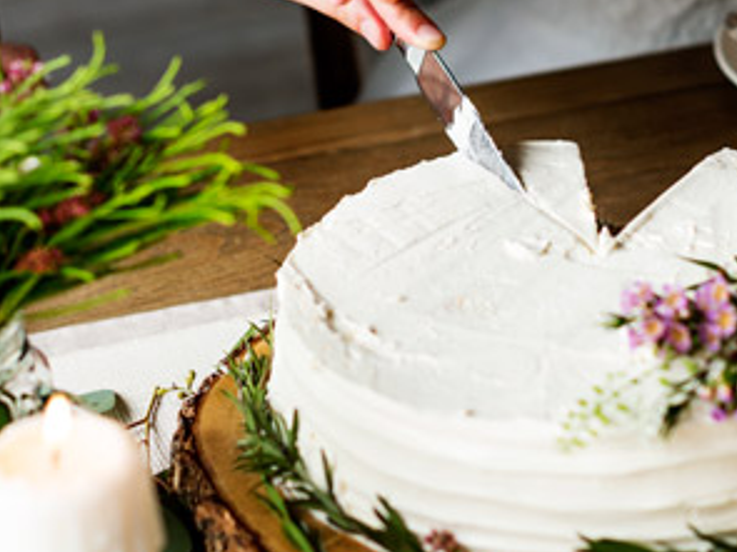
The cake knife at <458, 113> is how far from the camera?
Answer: Roughly 104.4 cm.
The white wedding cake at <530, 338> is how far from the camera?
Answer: Roughly 90.3 cm.
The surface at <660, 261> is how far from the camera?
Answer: Roughly 94.1 cm.
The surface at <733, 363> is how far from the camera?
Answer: Roughly 86.9 cm.
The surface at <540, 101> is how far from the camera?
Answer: Roughly 126.3 cm.
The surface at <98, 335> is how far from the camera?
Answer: Roughly 108.2 cm.
